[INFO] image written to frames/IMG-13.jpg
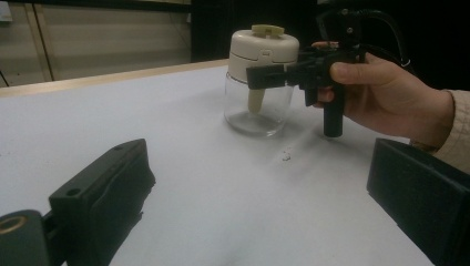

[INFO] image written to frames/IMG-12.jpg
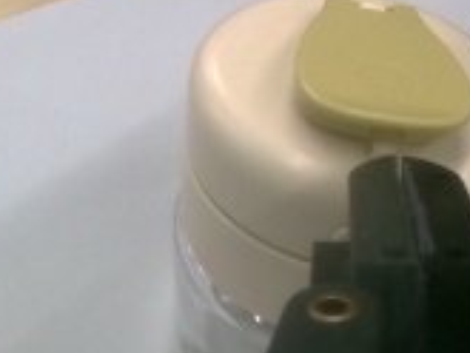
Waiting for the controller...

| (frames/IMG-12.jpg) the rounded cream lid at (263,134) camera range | 10.1 centimeters |
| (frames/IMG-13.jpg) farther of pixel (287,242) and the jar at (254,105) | The jar at (254,105) |
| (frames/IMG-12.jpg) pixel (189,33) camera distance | 35.0 centimeters |
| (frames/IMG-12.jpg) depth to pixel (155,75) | 32.0 centimeters |
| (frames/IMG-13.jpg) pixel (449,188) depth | 6.3 centimeters |
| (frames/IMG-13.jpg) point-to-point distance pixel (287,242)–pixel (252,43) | 19.2 centimeters |
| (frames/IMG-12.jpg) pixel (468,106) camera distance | 9.9 centimeters |
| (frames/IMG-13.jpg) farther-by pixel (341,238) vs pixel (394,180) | 10.6 centimeters |
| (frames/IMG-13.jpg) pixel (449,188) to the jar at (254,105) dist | 22.6 centimeters |
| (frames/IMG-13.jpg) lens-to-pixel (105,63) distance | 145.5 centimeters |
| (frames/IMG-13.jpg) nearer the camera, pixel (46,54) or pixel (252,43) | Pixel (252,43) |
